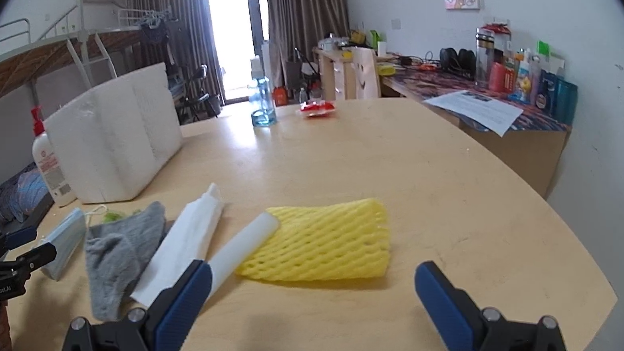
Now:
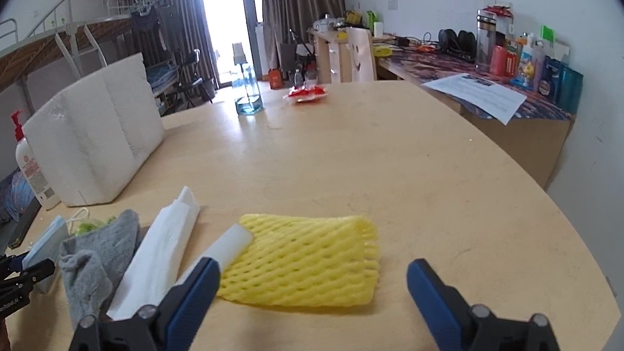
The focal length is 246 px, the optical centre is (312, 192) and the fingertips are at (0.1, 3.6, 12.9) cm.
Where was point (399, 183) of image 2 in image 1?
[404, 186]
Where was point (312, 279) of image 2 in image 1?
[335, 252]
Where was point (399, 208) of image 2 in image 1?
[405, 206]
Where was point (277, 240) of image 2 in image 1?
[303, 222]
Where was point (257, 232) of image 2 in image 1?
[281, 220]
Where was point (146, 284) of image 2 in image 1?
[174, 268]
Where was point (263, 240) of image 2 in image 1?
[289, 225]
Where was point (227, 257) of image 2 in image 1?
[254, 242]
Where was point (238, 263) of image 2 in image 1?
[265, 246]
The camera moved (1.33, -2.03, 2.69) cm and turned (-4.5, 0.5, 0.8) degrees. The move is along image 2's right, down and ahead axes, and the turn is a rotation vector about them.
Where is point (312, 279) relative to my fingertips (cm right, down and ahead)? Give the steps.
In image 1: (335, 252)
Lens distortion: small
With the camera's turn undone = (335, 252) rotated by (4.5, -0.5, -0.8) degrees = (333, 232)
Shift in y = 232 − 279 = -47 px
Pixels from centre = 232 − 192 = 40 px
Depth = (focal length × move down − pixels from centre × move ahead) / shift = (246 × (-2.03) − 40 × 2.69) / (-47) = (-499.38 − 107.6) / (-47) = -606.98 / (-47) = 12.9 cm
Right of the camera ≈ 0.0 cm
Down from the camera ≈ 4.8 cm
Offset = (right, down, depth) − fingertips = (0.0, 4.8, 12.9) − (0.1, 3.6, 12.9) = (-0.1, 1.2, 0.0) cm
Between the fingers? maybe
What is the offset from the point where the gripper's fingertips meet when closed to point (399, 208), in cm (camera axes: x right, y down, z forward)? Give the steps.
In image 1: (405, 206)
Lens distortion: small
With the camera's turn undone = (405, 206) rotated by (4.5, -0.5, -0.8) degrees = (402, 185)
Shift in y = 185 − 208 = -23 px
Pixels from centre = 185 − 192 = -7 px
Depth = (focal length × move down − pixels from centre × move ahead) / shift = (246 × (-2.03) − (-7) × 2.69) / (-23) = (-499.38 − (-18.83)) / (-23) = -480.55 / (-23) = 20.9 cm
Right of the camera ≈ 7.7 cm
Down from the camera ≈ 1.4 cm
Offset = (right, down, depth) − fingertips = (7.7, 1.4, 20.9) − (0.1, 3.6, 12.9) = (7.6, -2.2, 8.0) cm
Between the fingers? no
